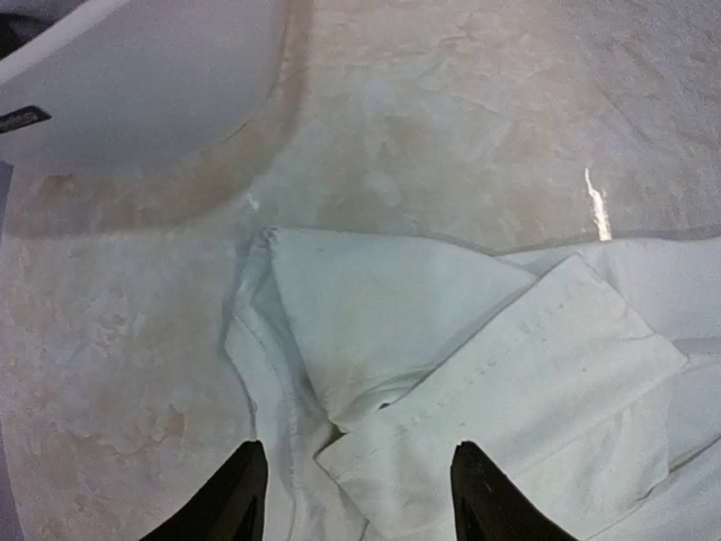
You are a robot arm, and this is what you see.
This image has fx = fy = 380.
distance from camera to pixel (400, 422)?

The camera is 19.5 cm from pixel (400, 422).

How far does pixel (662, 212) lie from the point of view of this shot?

Maybe 21.5 cm.

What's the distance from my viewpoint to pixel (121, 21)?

10.1 cm, roughly.

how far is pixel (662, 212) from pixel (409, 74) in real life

Roughly 20.7 cm.

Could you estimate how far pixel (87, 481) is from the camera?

Roughly 18.9 cm.

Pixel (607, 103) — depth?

About 23.1 cm.

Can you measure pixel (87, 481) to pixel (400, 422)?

I get 21.9 cm.

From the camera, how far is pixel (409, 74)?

About 23.6 cm.

